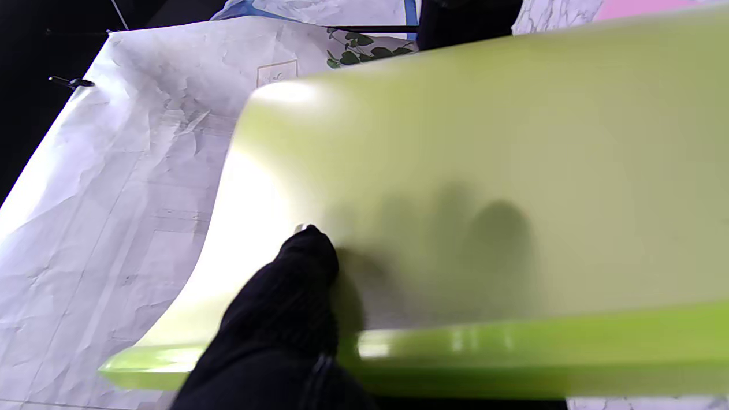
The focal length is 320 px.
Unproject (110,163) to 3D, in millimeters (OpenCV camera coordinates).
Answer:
(-584, -95, 710)

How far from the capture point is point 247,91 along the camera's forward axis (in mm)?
862

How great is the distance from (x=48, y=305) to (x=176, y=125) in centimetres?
46.2

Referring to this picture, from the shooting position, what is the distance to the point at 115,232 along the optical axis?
632mm

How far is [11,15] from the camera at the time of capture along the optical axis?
2102 millimetres

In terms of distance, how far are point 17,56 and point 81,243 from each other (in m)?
2.665

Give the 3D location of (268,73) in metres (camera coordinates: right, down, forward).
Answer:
(-0.261, -0.359, 0.866)

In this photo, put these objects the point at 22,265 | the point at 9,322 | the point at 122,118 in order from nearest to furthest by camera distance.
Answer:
the point at 9,322, the point at 22,265, the point at 122,118

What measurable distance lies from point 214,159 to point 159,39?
479mm

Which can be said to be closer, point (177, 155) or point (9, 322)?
point (9, 322)

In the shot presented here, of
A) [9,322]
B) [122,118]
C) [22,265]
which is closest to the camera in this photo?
[9,322]

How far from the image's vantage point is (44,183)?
2.204 feet

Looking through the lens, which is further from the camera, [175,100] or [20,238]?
[175,100]

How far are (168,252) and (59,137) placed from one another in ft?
1.458

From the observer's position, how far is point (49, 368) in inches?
19.82

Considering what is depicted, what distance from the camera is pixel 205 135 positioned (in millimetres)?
778

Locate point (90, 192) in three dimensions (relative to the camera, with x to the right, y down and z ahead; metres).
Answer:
(-0.600, -0.027, 0.671)

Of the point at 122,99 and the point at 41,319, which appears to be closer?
the point at 41,319

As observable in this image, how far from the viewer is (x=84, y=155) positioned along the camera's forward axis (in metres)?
0.719

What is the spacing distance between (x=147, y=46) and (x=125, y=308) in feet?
2.508

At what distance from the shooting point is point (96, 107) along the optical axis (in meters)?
0.804

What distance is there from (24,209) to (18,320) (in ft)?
0.792

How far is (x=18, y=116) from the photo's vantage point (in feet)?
6.664
